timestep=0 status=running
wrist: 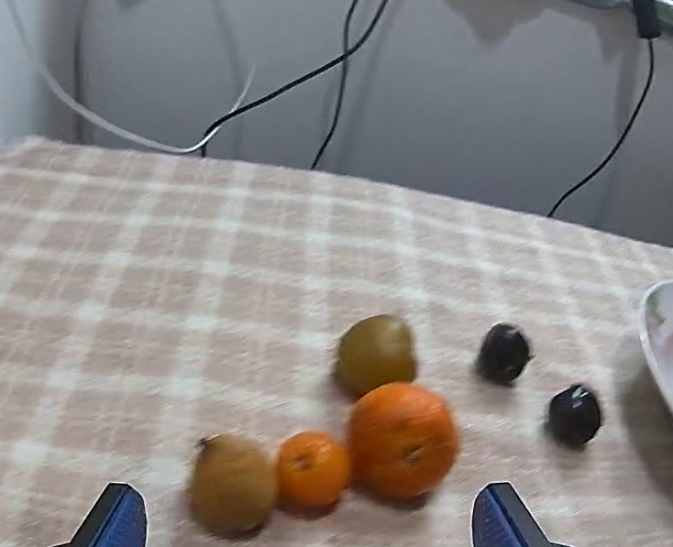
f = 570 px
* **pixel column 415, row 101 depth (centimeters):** 50.4
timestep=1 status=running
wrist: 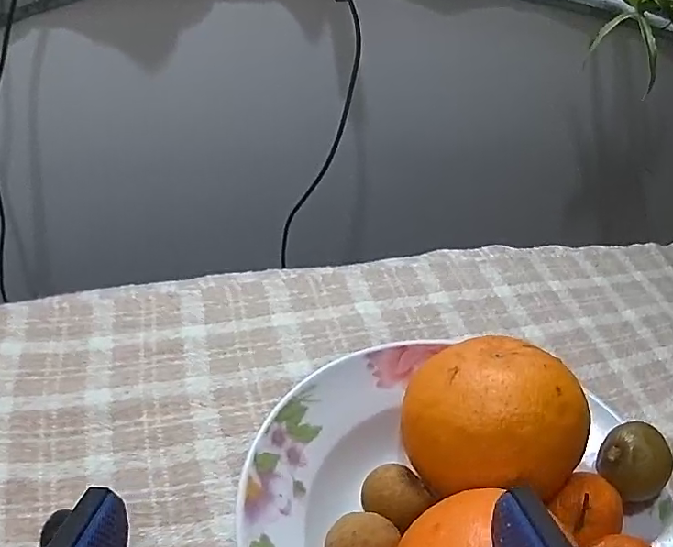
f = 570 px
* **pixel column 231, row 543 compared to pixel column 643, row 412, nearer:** pixel column 231, row 543
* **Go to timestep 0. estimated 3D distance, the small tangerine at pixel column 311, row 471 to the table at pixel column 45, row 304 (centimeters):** 14.2
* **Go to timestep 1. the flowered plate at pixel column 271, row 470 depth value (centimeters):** 19.1
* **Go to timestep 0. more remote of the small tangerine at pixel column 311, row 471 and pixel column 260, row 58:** pixel column 260, row 58
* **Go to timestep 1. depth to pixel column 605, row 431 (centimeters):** 22.8
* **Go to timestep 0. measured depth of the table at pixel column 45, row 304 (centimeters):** 22.3
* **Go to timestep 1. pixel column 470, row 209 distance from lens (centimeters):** 56.8
